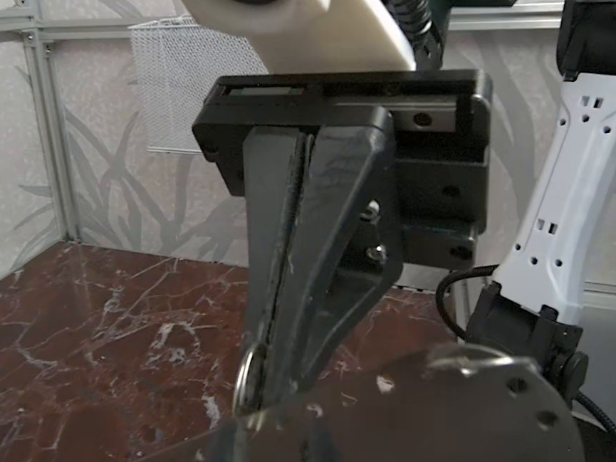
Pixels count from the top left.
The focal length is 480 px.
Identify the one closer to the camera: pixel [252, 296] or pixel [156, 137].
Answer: Pixel [252, 296].
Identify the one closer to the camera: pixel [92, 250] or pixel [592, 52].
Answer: Pixel [592, 52].
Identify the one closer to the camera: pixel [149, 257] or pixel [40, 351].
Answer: Pixel [40, 351].
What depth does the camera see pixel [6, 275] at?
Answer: Roughly 0.810 m.
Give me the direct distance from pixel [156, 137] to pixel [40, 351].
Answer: Roughly 0.346 m.
